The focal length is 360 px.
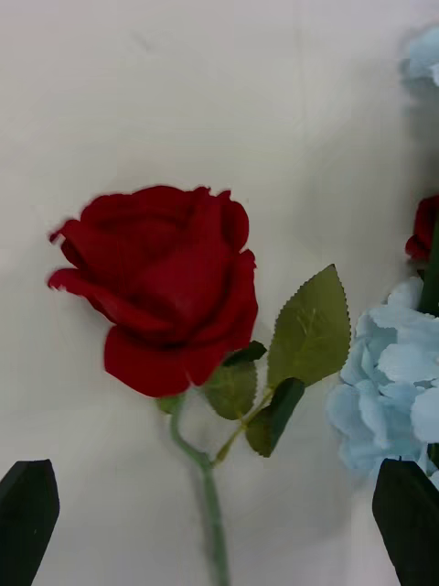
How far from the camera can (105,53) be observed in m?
0.174

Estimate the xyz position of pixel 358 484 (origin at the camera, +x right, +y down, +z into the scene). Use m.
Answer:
(0.096, 0.130, 0.241)

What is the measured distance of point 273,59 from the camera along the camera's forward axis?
205 mm

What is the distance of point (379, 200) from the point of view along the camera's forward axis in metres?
0.237

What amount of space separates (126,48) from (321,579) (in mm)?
335

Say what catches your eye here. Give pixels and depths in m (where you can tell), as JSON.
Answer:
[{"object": "pale blue flower", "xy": [392, 366], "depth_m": 0.183}, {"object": "rose bloom", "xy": [170, 283]}]

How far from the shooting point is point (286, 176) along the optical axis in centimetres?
21.1

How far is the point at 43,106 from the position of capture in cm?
16.5

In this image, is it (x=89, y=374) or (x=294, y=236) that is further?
(x=294, y=236)

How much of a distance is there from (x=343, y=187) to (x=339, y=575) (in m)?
0.257

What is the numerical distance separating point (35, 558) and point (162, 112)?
0.188 m

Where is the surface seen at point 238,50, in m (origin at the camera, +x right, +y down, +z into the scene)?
(0.011, -0.135, 0.198)

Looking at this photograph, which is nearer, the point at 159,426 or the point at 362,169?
the point at 159,426

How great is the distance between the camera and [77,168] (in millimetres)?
171

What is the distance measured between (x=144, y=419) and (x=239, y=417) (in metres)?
0.054

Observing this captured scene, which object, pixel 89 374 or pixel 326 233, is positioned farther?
pixel 326 233

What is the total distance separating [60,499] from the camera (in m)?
0.174

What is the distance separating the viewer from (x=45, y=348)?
0.170 metres
